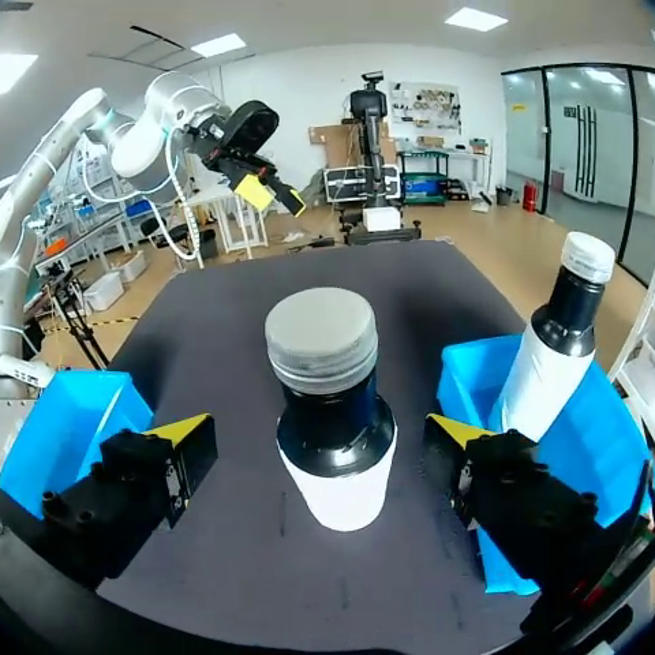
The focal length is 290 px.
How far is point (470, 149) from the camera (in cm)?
354.4
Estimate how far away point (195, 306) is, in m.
0.50
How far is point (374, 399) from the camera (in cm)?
11.9
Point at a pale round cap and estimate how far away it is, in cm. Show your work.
Position in the image: (322, 335)
Edge pixels: (268, 348), (375, 333)
Size in the image = √((375 - 268)² + (348 - 333)²) = 108 px
Real size ≈ 3.6 cm
Depth = focal length × real size / size in the image = 290 × 3.6 / 108 = 9.7 cm
